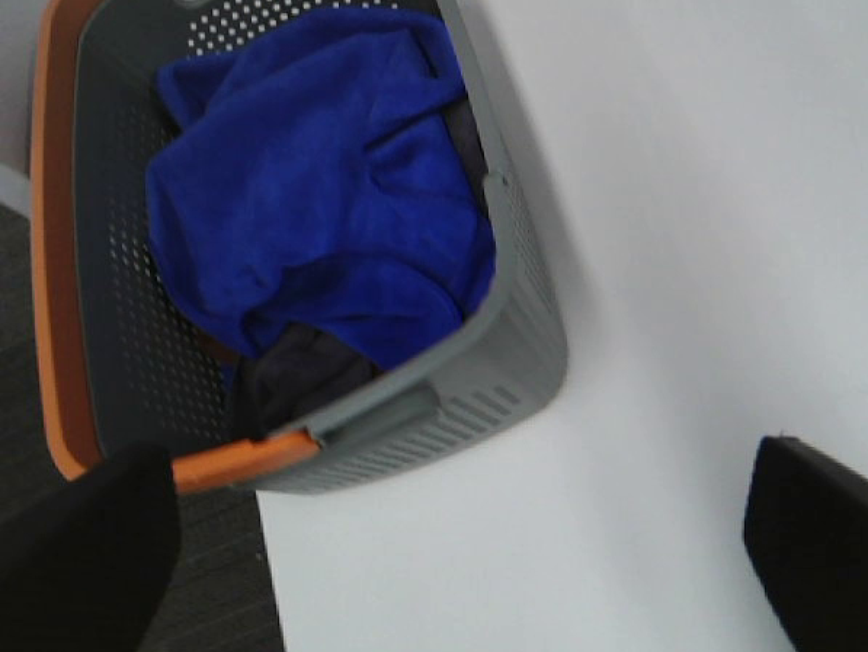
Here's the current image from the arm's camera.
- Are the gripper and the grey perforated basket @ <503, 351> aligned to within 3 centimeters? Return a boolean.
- False
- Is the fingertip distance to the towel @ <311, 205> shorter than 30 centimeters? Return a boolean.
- False
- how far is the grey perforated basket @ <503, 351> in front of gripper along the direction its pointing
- I'd say 0.222 meters.
